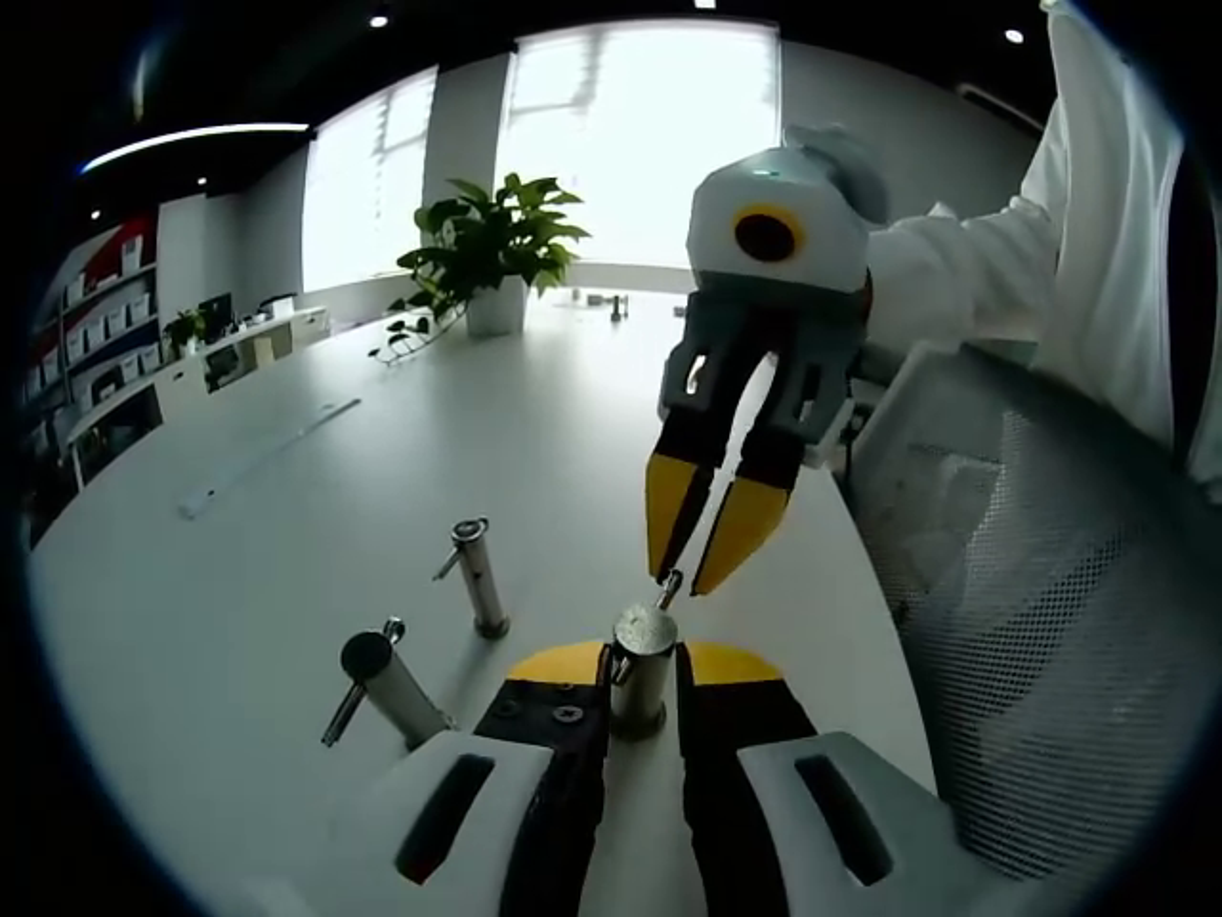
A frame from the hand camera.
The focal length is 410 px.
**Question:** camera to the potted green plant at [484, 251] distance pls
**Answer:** approximately 0.674 meters

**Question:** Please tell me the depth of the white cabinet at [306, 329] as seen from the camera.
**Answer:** approximately 2.122 meters

